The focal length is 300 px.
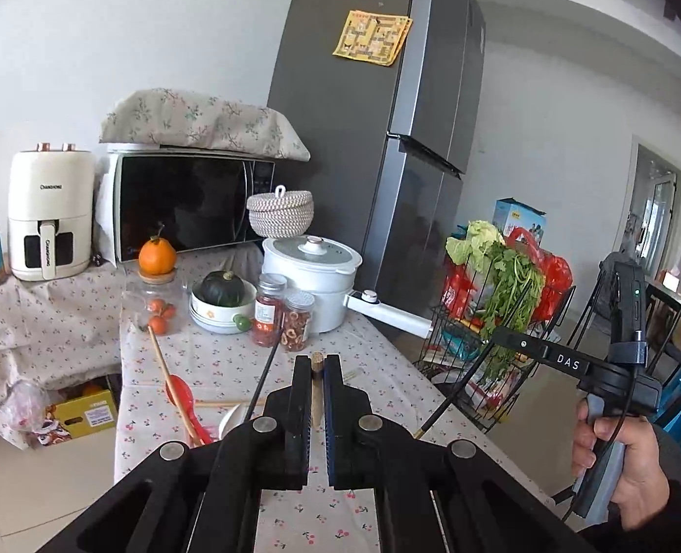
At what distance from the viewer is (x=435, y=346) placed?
83.4cm

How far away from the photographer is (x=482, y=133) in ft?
8.953

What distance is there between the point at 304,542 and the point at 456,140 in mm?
1395

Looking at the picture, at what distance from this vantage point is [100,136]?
0.368 metres

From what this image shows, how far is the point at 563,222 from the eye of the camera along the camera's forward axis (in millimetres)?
2371

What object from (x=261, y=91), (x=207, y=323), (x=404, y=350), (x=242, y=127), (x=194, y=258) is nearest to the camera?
(x=207, y=323)

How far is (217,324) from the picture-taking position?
59.1 centimetres

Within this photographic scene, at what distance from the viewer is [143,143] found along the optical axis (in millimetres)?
490

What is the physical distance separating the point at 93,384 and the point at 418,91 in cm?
121.0

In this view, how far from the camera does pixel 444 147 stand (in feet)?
3.481

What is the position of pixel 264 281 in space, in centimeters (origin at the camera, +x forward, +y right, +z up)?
(58.0, -15.0, -1.0)

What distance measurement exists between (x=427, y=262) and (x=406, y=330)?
2.585 feet

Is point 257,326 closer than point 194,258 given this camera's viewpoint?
Yes

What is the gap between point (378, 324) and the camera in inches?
44.66

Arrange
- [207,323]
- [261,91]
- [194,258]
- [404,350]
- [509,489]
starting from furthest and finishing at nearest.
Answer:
[404,350] > [261,91] > [194,258] > [207,323] > [509,489]

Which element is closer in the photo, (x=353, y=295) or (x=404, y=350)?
(x=353, y=295)

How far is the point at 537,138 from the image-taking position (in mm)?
2357

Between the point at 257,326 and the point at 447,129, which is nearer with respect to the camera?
the point at 257,326

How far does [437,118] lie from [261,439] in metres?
1.099

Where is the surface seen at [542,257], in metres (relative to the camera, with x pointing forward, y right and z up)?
(0.543, 0.437, 0.045)

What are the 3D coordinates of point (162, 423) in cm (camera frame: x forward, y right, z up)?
(36.0, -27.0, -22.5)

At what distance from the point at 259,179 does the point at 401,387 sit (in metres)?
0.655

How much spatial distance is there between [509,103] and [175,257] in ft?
11.185
